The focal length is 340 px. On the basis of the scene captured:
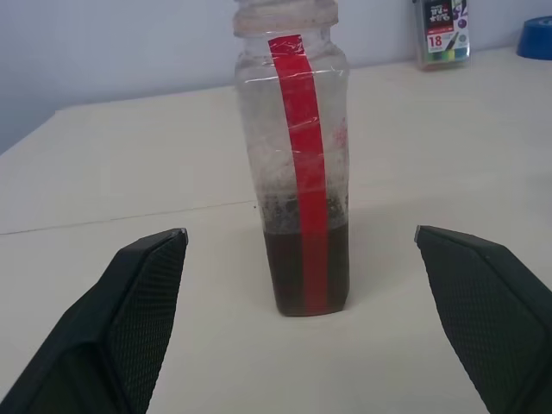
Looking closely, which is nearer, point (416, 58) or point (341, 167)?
point (341, 167)

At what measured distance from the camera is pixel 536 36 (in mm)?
533

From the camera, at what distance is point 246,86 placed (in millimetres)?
138

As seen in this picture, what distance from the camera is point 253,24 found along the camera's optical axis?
132 mm

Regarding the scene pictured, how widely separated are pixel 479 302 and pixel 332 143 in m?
0.091

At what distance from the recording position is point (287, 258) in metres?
0.178

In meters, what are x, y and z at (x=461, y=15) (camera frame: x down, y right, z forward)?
(-0.297, 0.288, 0.523)

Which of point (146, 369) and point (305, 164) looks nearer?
point (146, 369)

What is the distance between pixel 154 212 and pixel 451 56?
508mm

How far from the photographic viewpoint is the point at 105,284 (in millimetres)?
67

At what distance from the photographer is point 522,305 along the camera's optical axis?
6.1 cm

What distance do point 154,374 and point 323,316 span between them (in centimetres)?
14.1

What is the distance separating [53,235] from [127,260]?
290 millimetres

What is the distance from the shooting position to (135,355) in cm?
6.6

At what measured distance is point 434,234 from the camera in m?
0.094

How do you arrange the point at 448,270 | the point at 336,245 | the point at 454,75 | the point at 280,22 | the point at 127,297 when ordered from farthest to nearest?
the point at 454,75
the point at 336,245
the point at 280,22
the point at 448,270
the point at 127,297

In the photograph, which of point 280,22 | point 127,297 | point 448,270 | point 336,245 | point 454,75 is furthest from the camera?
point 454,75

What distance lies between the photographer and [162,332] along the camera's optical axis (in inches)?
3.14

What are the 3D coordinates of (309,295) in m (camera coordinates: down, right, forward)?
(0.050, 0.019, 0.192)

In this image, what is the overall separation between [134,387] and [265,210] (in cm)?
11.2

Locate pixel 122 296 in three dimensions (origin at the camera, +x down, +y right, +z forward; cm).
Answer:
(1.7, -2.9, 6.4)
